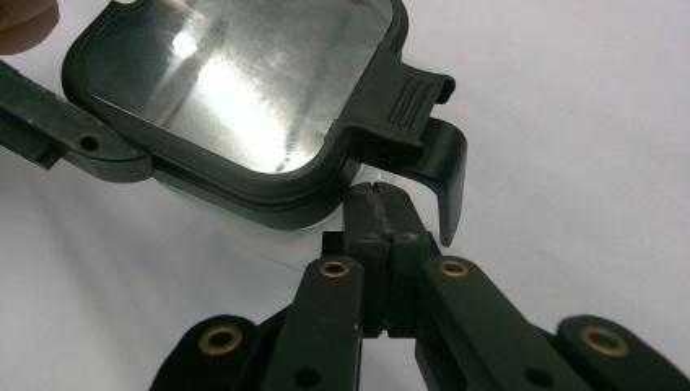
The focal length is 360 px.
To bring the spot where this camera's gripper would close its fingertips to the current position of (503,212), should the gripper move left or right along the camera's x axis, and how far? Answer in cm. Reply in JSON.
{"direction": "right", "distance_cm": 6.2}

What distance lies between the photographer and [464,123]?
0.596 ft

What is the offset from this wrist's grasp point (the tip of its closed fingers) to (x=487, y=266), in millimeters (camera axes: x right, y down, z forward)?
(51, 23, 36)

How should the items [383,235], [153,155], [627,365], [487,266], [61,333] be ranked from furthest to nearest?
[61,333] > [487,266] > [153,155] > [383,235] > [627,365]

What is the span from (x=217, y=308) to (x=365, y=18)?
0.136 meters

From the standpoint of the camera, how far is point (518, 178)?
0.163 metres

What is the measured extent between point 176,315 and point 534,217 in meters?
0.168

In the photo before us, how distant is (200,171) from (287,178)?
0.080ft

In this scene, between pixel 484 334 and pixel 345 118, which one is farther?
pixel 345 118

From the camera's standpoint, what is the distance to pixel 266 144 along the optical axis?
0.103 meters

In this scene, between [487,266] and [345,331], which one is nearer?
[345,331]

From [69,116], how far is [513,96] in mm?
188

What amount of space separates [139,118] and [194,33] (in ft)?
0.113

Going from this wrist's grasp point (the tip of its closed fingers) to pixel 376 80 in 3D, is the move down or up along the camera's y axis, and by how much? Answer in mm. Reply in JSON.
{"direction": "up", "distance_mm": 40}

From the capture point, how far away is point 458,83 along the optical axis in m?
0.193

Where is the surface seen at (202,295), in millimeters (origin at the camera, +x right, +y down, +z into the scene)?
(-67, 47, 166)

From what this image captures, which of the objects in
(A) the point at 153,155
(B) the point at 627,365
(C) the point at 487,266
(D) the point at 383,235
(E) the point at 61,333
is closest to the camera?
(B) the point at 627,365

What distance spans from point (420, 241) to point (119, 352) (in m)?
0.161

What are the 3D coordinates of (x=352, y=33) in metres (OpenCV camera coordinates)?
(0.002, -0.050, 0.109)

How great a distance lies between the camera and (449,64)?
0.658 feet

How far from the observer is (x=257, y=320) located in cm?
15.6

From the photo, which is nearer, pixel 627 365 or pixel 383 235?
pixel 627 365

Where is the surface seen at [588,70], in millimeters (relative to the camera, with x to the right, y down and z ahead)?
(126, -64, 181)

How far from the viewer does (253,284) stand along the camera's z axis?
164 millimetres

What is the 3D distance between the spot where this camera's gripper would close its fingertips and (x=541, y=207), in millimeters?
88

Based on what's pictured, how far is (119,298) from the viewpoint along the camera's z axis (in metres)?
0.175

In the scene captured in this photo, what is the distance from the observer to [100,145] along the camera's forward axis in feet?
0.328
